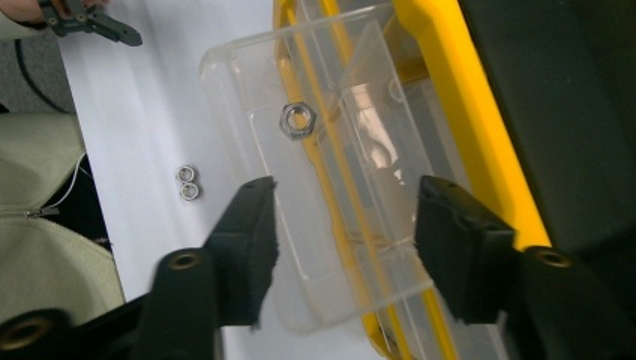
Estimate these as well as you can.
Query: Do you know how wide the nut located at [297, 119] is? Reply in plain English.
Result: Probably around 0.8 in.
